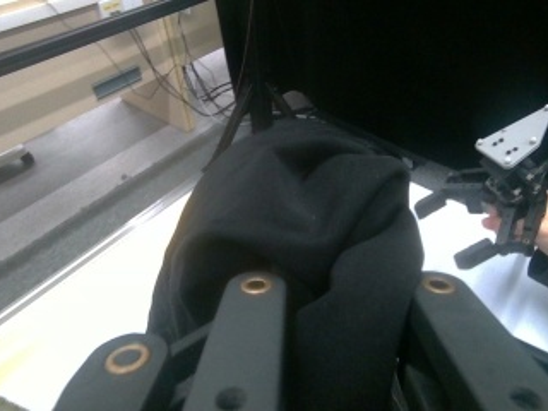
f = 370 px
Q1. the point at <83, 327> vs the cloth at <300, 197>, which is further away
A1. I'd go with the point at <83, 327>.

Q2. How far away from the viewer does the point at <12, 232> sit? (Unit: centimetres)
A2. Its depth is about 147.8 centimetres.

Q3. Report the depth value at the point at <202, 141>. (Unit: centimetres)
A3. It's about 184.0 centimetres away.

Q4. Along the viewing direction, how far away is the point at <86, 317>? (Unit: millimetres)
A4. I'd say 514 millimetres.

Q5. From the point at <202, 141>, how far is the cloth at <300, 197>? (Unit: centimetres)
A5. Around 181.4 centimetres.

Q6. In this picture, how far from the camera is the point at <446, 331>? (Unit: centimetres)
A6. It's roughly 6.0 centimetres from the lens.

